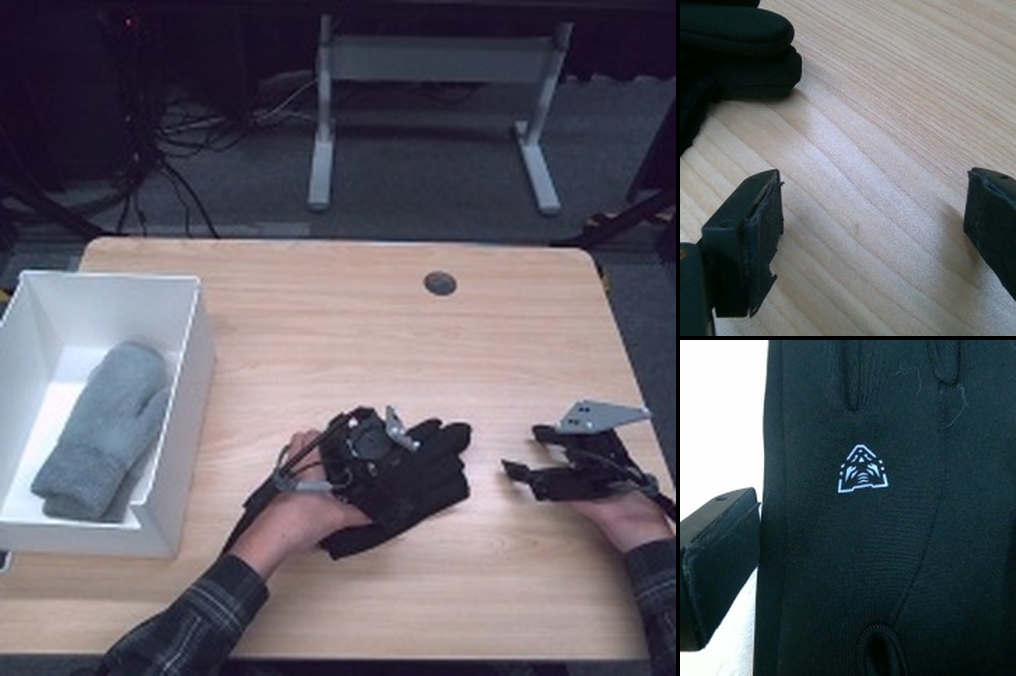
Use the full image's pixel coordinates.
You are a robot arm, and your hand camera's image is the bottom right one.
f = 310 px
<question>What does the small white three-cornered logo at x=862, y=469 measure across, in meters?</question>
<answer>0.013 m</answer>
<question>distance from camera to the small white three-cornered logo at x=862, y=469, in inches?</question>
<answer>3.8 in</answer>
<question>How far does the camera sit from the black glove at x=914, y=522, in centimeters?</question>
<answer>9.2 cm</answer>
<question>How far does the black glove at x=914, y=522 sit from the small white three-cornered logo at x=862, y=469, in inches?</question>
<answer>0.9 in</answer>
